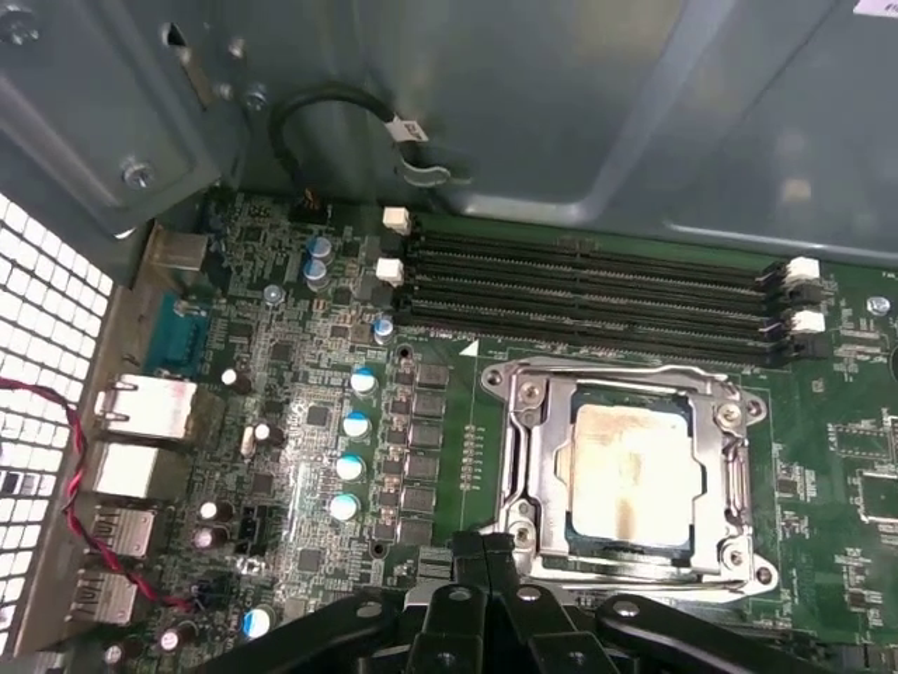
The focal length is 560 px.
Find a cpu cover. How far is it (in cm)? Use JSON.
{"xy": [730, 485], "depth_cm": 18.5}
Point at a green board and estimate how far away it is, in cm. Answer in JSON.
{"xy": [322, 351], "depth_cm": 19.6}
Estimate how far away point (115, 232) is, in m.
0.156
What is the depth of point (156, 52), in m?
0.122
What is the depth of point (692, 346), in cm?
20.1
